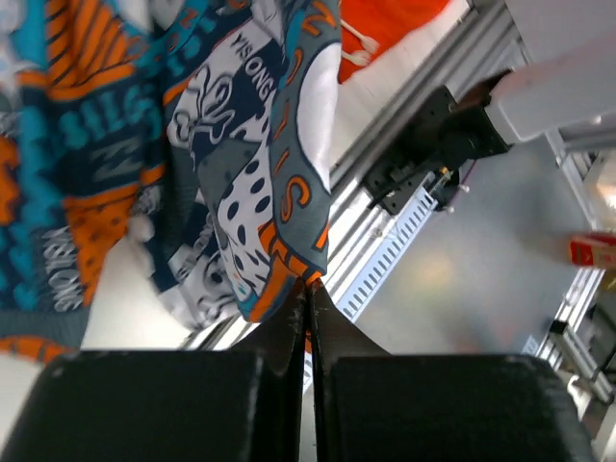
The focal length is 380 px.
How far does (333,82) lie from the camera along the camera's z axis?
13.8cm

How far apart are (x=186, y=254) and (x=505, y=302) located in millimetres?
514

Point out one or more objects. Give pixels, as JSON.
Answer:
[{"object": "printed shorts", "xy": [202, 144]}]

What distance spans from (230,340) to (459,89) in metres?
0.463

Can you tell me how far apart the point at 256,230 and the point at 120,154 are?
0.627 feet

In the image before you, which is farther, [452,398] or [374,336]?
[374,336]

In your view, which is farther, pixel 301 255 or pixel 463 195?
pixel 463 195

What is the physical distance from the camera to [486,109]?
36.9cm

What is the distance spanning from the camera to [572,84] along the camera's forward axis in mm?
308

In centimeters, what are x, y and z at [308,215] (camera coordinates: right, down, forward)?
(0.1, -0.7, 14.0)

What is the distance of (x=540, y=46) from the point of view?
609 mm

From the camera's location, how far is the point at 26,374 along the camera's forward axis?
1.047 feet

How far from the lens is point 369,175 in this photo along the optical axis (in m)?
0.473

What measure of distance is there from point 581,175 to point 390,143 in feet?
1.533

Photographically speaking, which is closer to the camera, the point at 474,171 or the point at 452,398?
the point at 452,398

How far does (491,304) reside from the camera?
1.972 ft

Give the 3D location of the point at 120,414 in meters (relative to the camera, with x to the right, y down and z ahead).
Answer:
(-0.017, 0.016, 0.036)

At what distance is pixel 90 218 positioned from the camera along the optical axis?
1.035 feet
